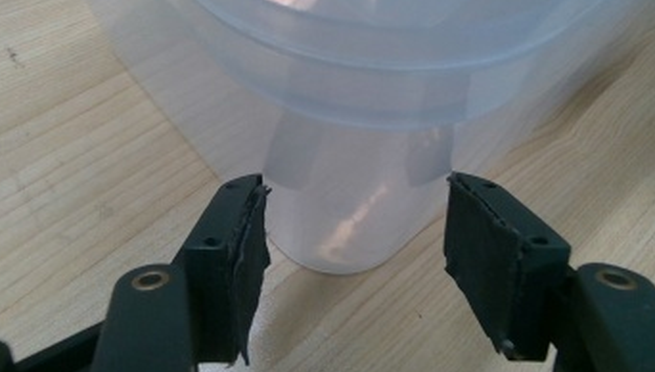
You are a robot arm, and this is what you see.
Operator: Which one is closer up, the spot at [52, 254] or the spot at [573, 116]?
Robot: The spot at [52, 254].
Operator: What's the depth to the spot at [609, 303] in mm?
Robot: 62 mm.
Operator: Guess how far the spot at [23, 37] is from the lens. [mm]
Robot: 192 mm.
Operator: Which of the spot at [106, 12] and the spot at [249, 211] is the camera farther from?
Robot: The spot at [106, 12].
Operator: Quick sanity check: the spot at [219, 213] more than 45 mm out from the camera? Write 1 for yes and 0 for no.
Robot: 1
Operator: How far is the spot at [609, 303] to the spot at [52, 254] in mm?
Robot: 158 mm.
